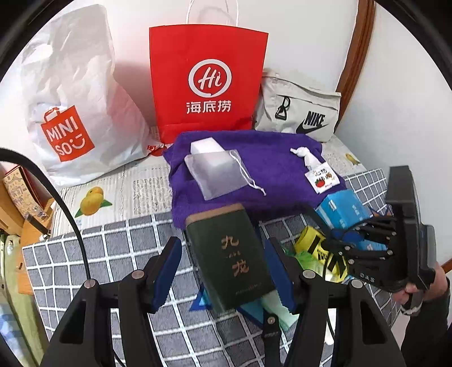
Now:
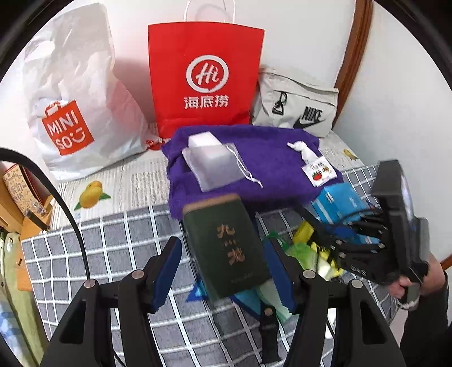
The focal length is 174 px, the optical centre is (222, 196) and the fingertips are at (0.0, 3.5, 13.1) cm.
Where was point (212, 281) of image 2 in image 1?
[216, 291]
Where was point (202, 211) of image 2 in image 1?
[205, 221]
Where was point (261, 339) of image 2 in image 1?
[264, 346]
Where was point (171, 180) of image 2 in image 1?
[173, 189]
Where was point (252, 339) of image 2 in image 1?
[255, 347]
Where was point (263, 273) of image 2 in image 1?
[267, 285]
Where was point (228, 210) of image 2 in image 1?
[231, 220]
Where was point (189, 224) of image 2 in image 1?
[192, 234]
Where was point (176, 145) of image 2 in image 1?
[177, 152]
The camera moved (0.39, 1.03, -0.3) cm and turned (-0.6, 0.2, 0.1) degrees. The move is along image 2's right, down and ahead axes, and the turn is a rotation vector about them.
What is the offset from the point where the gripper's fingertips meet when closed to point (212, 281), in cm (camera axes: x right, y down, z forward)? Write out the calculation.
Match in image 1: (216, 291)
Lens distortion: too large to triangulate
Depth by eye ≈ 16.3 cm
Right of the camera ≈ -1.1 cm
Down from the camera ≈ 8.7 cm
Offset = (right, down, depth) − fingertips = (-1.1, 8.7, 16.3) − (0.0, 3.5, 13.1) = (-1.1, 5.2, 3.2) cm
Between the fingers? no
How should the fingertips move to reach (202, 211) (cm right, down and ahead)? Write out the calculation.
Match in image 1: (205, 221)
Lens distortion: small
With the camera's turn undone = (205, 221) rotated by (0.6, -0.2, -0.1) degrees = (204, 219)
Disparity in y = 219 − 211 = 8 px, too small to triangulate
Depth by eye ≈ 21.0 cm
Right of the camera = (x − centre x) × depth ÷ focal length = (202 − 222) × 21.0 ÷ 174 = -2.4 cm
Down from the camera = (y − centre y) × depth ÷ focal length = (211 − 196) × 21.0 ÷ 174 = 1.8 cm
Offset = (right, down, depth) − fingertips = (-2.4, 1.8, 21.0) − (0.0, 3.5, 13.1) = (-2.4, -1.7, 7.9) cm
Between the fingers? no
